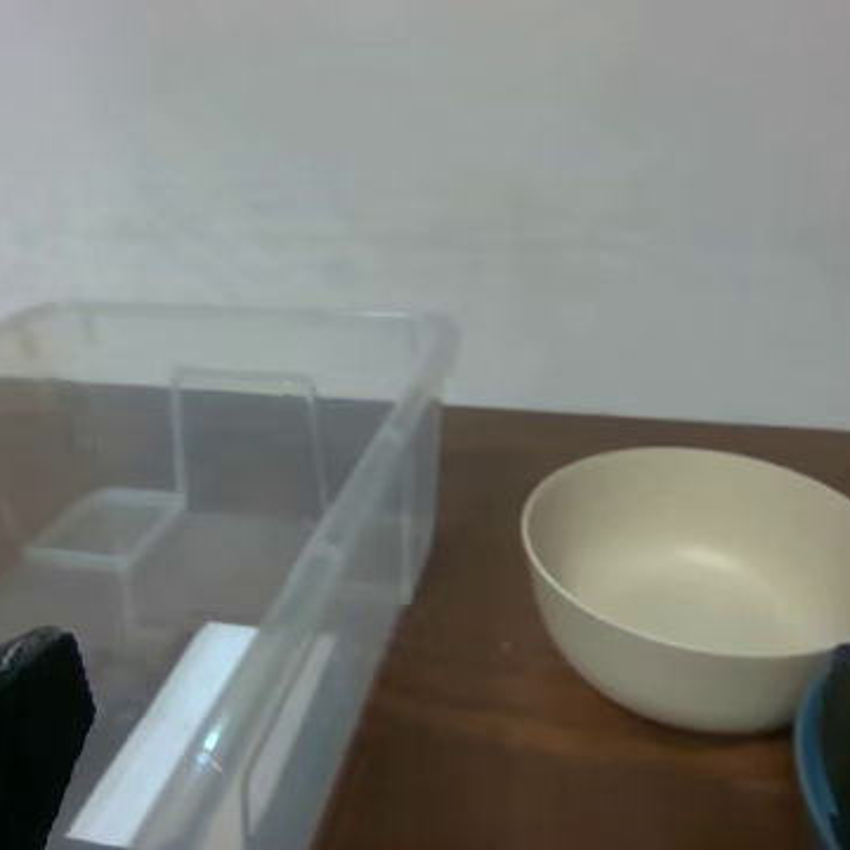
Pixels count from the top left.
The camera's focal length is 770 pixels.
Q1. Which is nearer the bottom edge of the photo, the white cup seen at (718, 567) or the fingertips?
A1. the fingertips

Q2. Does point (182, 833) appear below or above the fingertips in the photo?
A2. below

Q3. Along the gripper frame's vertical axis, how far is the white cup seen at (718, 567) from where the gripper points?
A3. down 0.175 m

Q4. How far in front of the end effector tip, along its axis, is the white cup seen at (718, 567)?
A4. 0.277 m

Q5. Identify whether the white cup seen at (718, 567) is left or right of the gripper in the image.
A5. right

